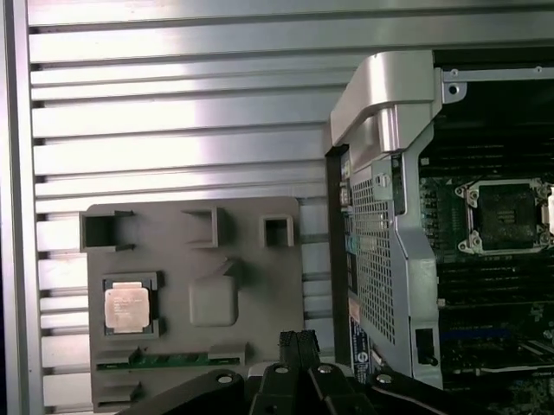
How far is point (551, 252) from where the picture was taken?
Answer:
roughly 34.5 centimetres
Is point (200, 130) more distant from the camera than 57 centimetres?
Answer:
no
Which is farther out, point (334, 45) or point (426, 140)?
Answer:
point (334, 45)
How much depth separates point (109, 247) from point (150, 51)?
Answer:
roughly 5.0 centimetres
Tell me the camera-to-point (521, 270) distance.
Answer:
roughly 34.2 centimetres
